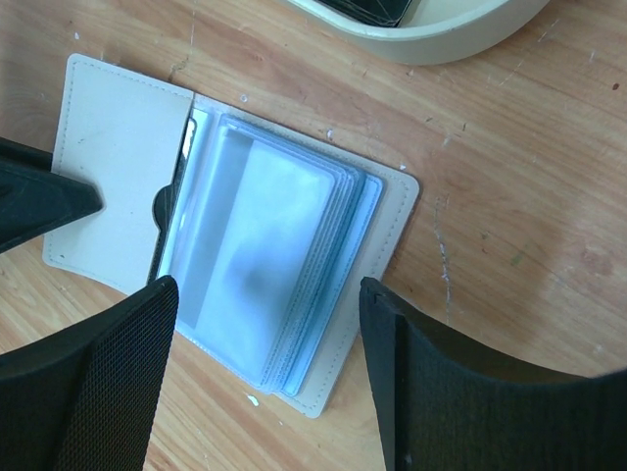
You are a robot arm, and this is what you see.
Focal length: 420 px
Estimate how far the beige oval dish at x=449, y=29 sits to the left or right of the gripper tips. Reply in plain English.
Maybe 4.2 centimetres right.
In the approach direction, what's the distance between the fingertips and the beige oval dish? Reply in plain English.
The beige oval dish: 1.2 centimetres.
